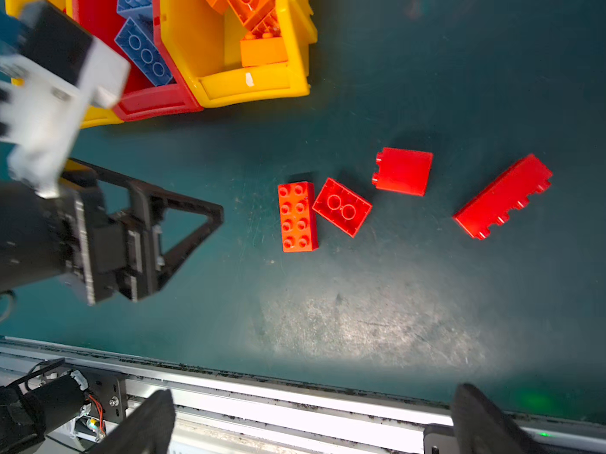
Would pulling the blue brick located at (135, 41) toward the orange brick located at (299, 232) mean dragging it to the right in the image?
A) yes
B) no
A

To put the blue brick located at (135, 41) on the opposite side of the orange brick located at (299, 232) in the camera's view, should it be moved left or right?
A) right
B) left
A

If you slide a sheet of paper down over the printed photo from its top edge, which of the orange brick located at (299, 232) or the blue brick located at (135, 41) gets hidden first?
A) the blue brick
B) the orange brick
A

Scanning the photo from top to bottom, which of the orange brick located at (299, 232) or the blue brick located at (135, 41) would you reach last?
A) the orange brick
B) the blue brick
A

